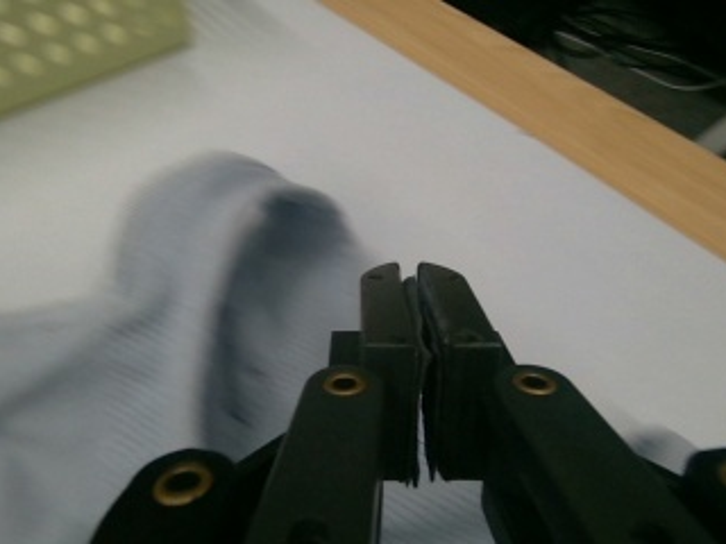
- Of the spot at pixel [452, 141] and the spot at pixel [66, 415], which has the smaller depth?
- The spot at pixel [66, 415].
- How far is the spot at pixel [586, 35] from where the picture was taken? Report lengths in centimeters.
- ~154.0 cm.
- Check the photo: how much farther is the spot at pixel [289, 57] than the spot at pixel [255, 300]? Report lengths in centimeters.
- ~10.7 cm.
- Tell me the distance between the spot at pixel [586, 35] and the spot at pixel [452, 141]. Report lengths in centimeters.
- ~159.3 cm.
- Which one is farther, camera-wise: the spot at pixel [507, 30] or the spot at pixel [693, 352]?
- The spot at pixel [507, 30].
